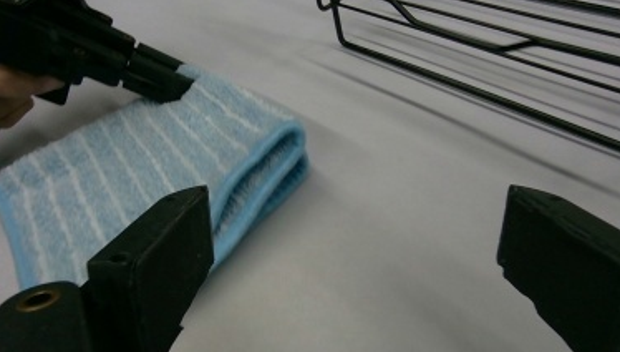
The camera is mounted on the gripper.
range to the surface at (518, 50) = 0.226 metres.
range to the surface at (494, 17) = 0.250 metres.
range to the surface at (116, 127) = 0.235 metres.
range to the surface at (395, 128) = 0.209 metres.
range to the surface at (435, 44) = 0.248 metres.
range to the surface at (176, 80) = 0.241 metres.
